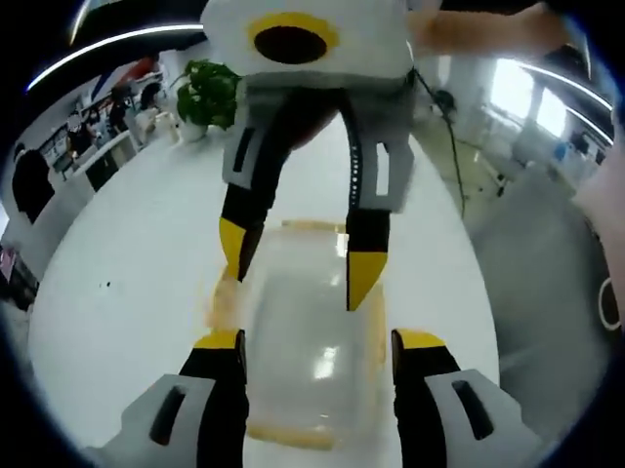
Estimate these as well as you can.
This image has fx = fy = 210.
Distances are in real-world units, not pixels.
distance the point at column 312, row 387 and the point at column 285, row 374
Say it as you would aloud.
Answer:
three centimetres
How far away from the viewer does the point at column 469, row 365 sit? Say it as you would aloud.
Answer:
fifteen centimetres
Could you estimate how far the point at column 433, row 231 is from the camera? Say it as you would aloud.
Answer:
twenty-eight centimetres
